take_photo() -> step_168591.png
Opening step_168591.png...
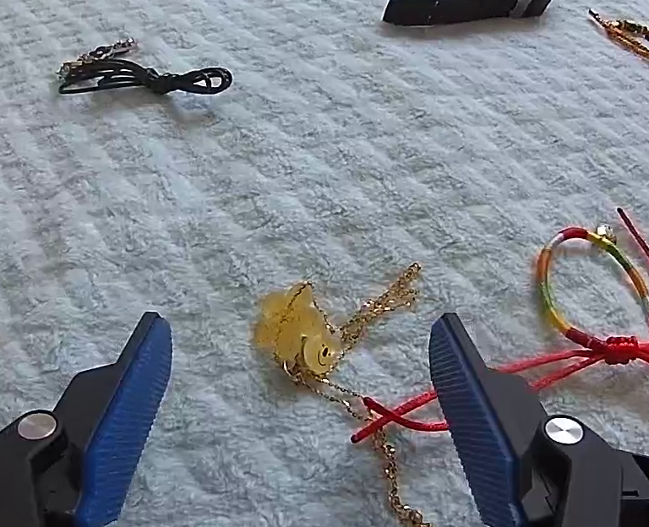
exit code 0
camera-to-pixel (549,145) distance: 18.7 centimetres
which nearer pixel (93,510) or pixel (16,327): Pixel (93,510)
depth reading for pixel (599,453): 7.3 centimetres
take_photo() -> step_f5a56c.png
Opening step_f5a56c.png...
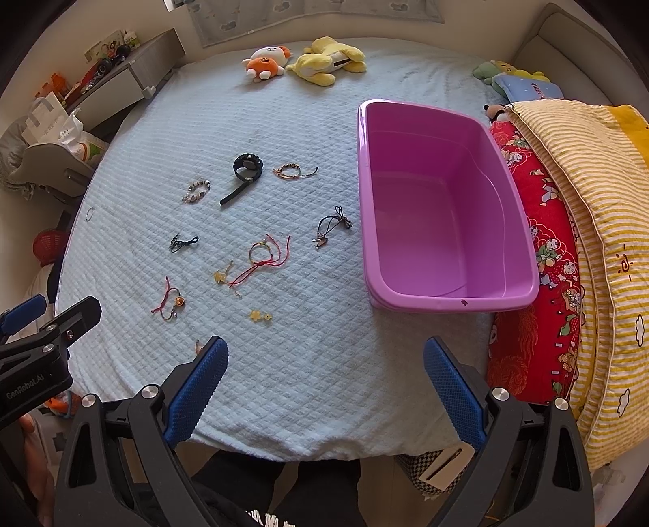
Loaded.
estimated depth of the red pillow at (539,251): 27.7 centimetres
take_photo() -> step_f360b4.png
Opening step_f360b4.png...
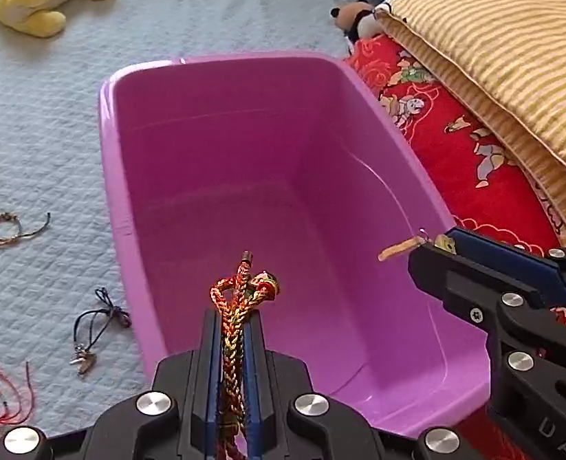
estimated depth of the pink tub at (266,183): 52.8 centimetres
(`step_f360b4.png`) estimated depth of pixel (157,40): 63.2 centimetres
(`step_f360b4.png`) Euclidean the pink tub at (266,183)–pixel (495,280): 42.0 centimetres
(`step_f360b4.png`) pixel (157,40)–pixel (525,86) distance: 56.4 centimetres
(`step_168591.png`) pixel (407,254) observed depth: 15.5 centimetres
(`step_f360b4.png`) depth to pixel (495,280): 12.5 centimetres
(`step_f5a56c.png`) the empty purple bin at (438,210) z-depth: 48.2 centimetres
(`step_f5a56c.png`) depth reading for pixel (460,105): 58.8 centimetres
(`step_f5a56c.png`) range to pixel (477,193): 39.0 centimetres
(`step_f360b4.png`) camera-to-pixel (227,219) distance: 49.3 centimetres
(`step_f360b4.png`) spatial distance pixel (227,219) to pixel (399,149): 22.3 centimetres
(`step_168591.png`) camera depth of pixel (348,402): 12.9 centimetres
